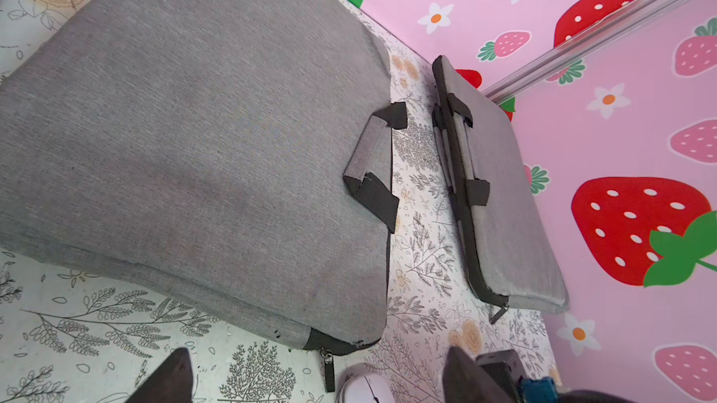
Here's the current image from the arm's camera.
Set the gripper width for the grey fabric seen at 148,161: how wide is it?
approximately 30.0 cm
how far between the grey fabric seen at 148,161 and the dark strap seen at 475,186
approximately 42.6 cm
Can you tell how far the bag handle seen at 369,190 is from the camera?
approximately 31.9 cm
which one closer to camera, the dark strap seen at 475,186 or the grey fabric seen at 148,161?
the grey fabric
